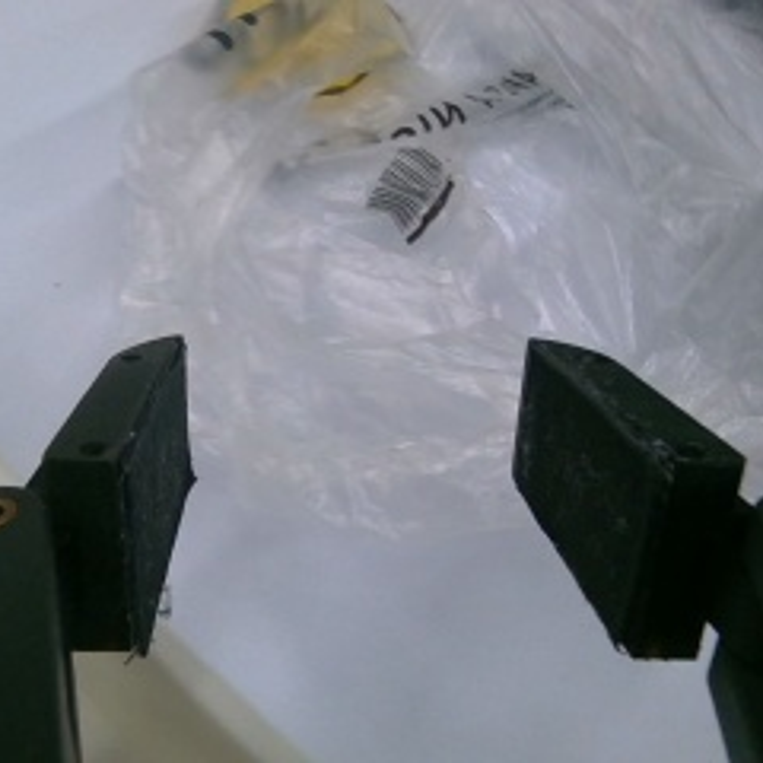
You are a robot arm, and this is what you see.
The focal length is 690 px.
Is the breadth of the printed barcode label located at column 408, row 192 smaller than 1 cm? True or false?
False
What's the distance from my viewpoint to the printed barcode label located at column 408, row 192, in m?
It's about 0.256 m away.
